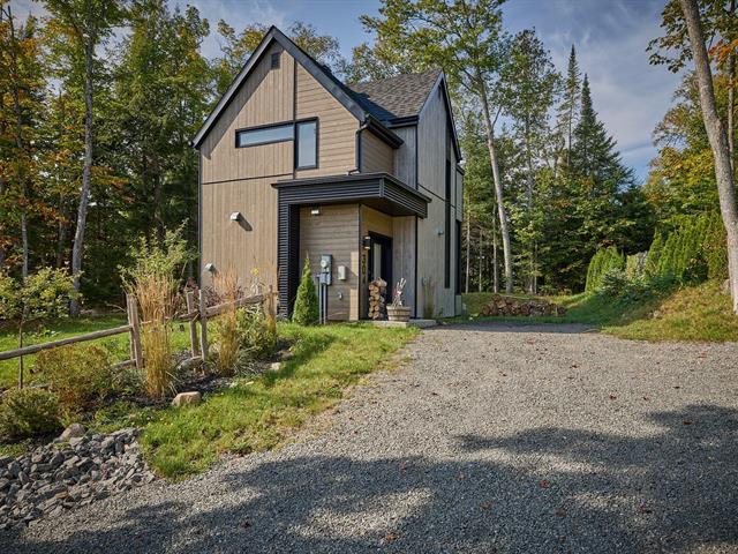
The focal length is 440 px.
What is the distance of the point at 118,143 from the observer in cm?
1842

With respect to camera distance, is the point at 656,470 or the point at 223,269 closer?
the point at 656,470

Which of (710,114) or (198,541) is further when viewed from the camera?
(710,114)

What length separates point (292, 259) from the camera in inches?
405

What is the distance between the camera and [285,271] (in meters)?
10.2

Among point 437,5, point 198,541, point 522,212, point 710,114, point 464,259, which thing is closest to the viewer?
point 198,541

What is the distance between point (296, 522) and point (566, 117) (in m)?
31.1

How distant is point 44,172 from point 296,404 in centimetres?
1514

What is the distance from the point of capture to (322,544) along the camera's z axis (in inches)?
93.4

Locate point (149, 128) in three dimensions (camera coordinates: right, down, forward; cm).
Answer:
(-919, -620, 1833)

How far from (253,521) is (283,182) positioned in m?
8.49

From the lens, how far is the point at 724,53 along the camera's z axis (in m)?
9.30

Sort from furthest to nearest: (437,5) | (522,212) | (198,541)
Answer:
(522,212), (437,5), (198,541)

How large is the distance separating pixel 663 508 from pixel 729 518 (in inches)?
11.7

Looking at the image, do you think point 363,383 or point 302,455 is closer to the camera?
point 302,455

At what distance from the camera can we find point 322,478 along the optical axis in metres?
3.12

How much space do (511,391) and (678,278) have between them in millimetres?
7585

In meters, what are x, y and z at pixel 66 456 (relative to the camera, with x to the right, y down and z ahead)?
(-2.69, 1.59, 3.89)

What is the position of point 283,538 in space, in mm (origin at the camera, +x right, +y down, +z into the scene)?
(-483, 1467, 2461)

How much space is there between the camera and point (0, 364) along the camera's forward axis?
6344 millimetres

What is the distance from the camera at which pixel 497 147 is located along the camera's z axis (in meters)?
26.8

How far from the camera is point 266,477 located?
322cm

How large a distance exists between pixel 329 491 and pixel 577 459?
1.77 m
